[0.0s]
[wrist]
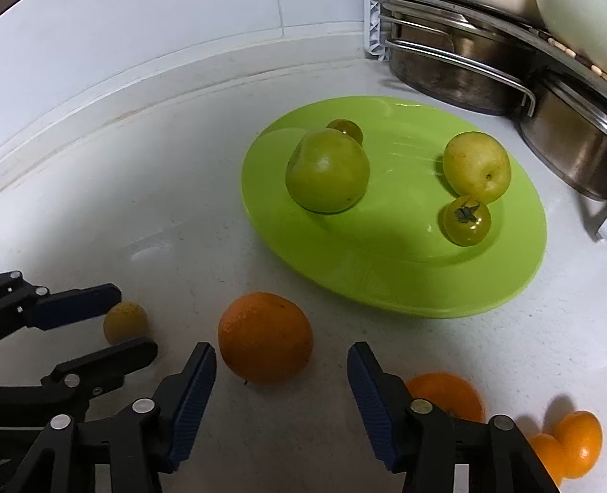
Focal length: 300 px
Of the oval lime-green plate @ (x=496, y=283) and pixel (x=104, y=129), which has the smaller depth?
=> oval lime-green plate @ (x=496, y=283)
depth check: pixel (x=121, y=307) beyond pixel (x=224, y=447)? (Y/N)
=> Y
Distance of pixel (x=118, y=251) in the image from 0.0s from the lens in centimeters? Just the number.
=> 18.2
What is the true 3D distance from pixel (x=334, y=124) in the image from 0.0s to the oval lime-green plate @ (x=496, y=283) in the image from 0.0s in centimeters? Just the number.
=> 15.4
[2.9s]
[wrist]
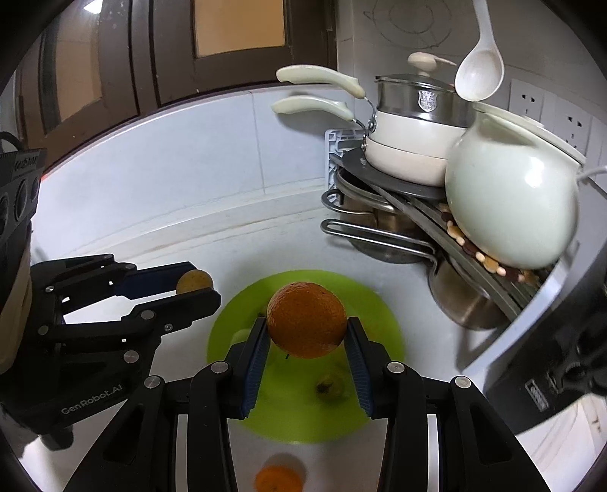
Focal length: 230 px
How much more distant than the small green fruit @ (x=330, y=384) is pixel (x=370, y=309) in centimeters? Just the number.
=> 8.0
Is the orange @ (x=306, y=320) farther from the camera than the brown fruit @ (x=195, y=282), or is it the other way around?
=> brown fruit
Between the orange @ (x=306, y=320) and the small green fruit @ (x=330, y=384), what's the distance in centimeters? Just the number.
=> 13.4
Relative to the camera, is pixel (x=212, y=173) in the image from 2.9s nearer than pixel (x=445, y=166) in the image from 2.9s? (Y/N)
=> N
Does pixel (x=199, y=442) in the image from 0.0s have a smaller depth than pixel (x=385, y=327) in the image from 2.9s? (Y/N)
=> Y
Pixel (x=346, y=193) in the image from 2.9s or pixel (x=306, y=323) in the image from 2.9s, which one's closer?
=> pixel (x=306, y=323) in the image from 2.9s
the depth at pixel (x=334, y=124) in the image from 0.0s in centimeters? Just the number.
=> 20.9
